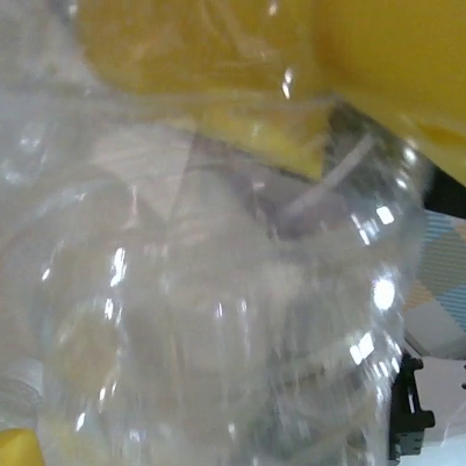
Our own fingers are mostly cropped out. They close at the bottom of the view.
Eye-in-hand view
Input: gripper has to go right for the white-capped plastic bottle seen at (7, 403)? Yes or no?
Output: No.
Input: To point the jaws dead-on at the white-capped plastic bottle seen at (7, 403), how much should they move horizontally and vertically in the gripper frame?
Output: 0.168 m to the left, 0.134 m down.
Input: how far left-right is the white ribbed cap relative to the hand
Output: 0.164 m to the left.
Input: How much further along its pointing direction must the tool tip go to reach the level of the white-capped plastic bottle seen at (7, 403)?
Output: 0.168 m.
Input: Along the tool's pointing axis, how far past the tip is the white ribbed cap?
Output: 0.192 m.
